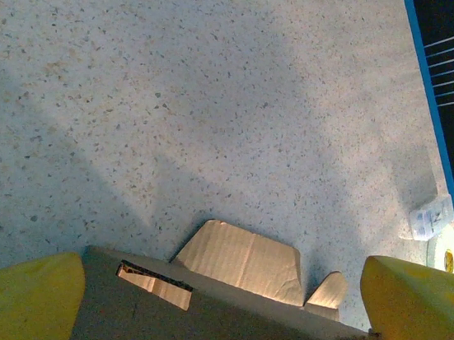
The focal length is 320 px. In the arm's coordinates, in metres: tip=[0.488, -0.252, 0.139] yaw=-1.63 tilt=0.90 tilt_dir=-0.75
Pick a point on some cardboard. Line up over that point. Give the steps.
Cardboard: pixel (225, 253)
Going straight down, the gripper lands at: (90, 239)
Gap right in the image: about 0.100 m
Gap up in the image: about -0.014 m
Image right, in the arm's axes = (cos(yaw), sin(yaw)) = (cos(-1.63), sin(-1.63)) = (-0.059, -0.998)
Image up, in the arm's axes = (-sin(yaw), cos(yaw)) = (0.998, -0.059)
Move = gap right * image right + gap up * image up = 0.100 * (-0.059, -0.998) + (-0.014) * (0.998, -0.059) = (-0.020, -0.099) m
Target = tip + move = (0.488, -0.252) + (-0.020, -0.099) = (0.468, -0.351) m
Length of the move = sqrt((-0.020)^2 + (-0.099)^2) = 0.101 m
Lined up before the move (within 0.02 m)? 0.101 >= 0.02, so no
